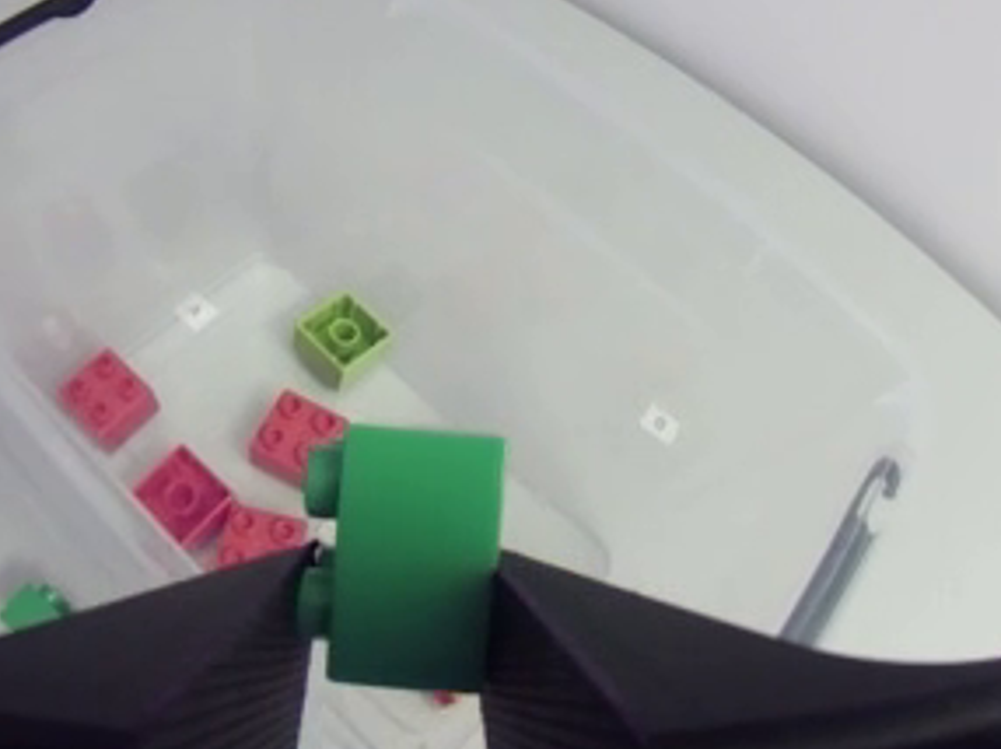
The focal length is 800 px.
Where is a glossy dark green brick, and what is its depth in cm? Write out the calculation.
Pixel: (414, 558)
Edges: (389, 686), (407, 428)
Span in the image = √((407 − 389)² + (686 − 428)²) = 259 px
True span ≈ 3.2 cm
Depth = focal length × true span / span in the image = 800 × 3.2 / 259 = 9.9 cm
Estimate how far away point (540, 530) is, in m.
0.344
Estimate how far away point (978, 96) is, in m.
0.390
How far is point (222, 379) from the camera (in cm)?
36.0
